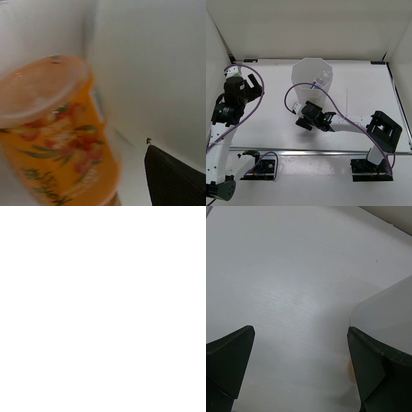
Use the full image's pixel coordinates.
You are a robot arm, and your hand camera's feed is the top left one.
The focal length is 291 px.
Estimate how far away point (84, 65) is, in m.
0.148
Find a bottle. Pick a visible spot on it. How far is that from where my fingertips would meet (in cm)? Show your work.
Where the fingertips would meet: at (57, 152), depth ≈ 14.9 cm
Bottle: at (56, 138), depth ≈ 13.1 cm
Ahead = object depth - fingertip depth = 13.1 - 14.9 = -1.8 cm
Right of the fingertips ≈ 0.0 cm
Down from the fingertips ≈ -0.8 cm
Distance = √(ahead² + right² + down²) = √((-1.8)² + 0.0² + (-0.8)²) = 2.0 cm
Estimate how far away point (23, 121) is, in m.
0.127
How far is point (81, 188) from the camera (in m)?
0.150
